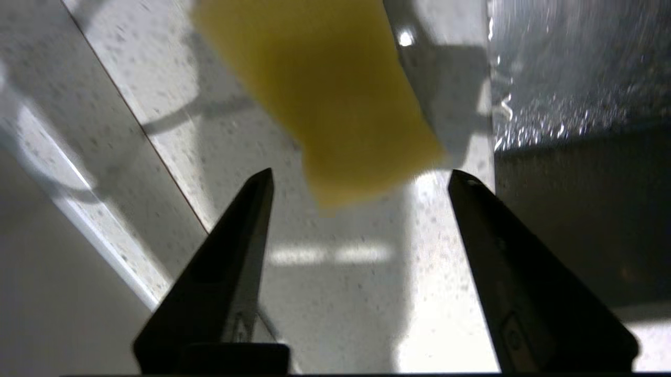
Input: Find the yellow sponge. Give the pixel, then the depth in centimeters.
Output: (325, 100), 13.7 cm
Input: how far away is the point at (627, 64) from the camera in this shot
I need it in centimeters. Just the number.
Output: 33.3
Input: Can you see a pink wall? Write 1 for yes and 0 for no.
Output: 0
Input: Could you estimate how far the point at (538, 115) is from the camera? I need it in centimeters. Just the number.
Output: 36.2
